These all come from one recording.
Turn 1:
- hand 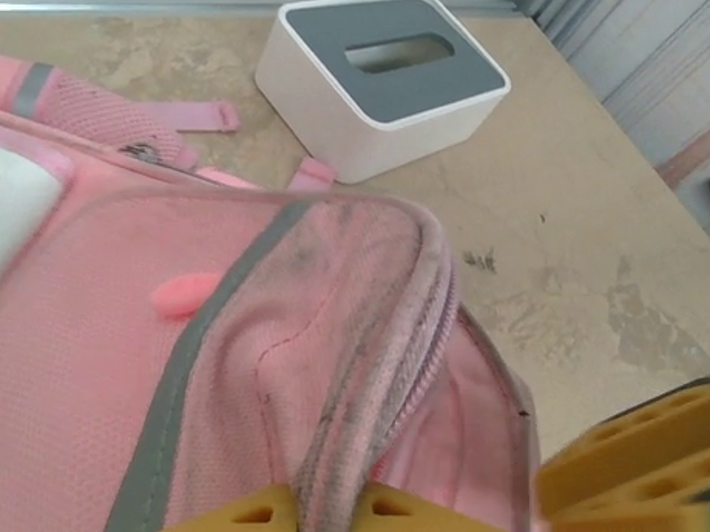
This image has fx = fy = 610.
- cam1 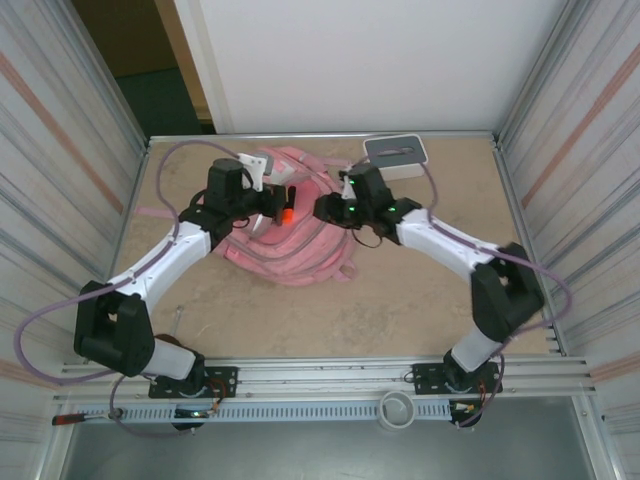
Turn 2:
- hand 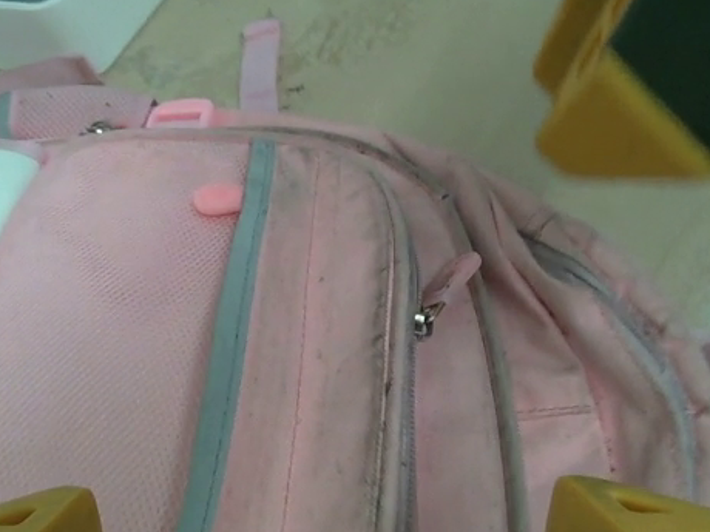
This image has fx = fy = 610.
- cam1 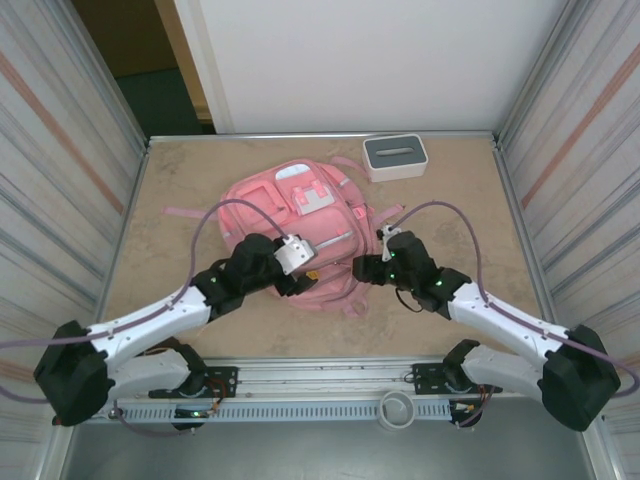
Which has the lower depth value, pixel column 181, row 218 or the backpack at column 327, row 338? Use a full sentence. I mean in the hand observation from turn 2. Weighing pixel column 181, row 218 against the backpack at column 327, row 338 for camera distance, the nearer is the backpack at column 327, row 338.
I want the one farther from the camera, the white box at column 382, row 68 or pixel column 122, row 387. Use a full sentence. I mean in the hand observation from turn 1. Of the two, the white box at column 382, row 68 and pixel column 122, row 387, the farther is the white box at column 382, row 68.
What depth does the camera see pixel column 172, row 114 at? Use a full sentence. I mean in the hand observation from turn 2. In camera coordinates, pixel column 172, row 114 has a depth of 30 cm.
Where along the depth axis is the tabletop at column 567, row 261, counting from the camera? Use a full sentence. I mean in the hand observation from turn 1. The estimated depth of the tabletop at column 567, row 261 from the camera is 52 cm.
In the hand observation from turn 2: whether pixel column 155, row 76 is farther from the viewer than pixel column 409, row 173 yes
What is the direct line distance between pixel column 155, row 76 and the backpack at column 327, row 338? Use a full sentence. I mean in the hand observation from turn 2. distance from pixel column 155, row 76 to the backpack at column 327, row 338 is roughly 31 cm
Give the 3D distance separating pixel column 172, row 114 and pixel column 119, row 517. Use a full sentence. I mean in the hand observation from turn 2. Going straight from pixel column 172, row 114 to pixel column 119, row 517 covers 21 cm.
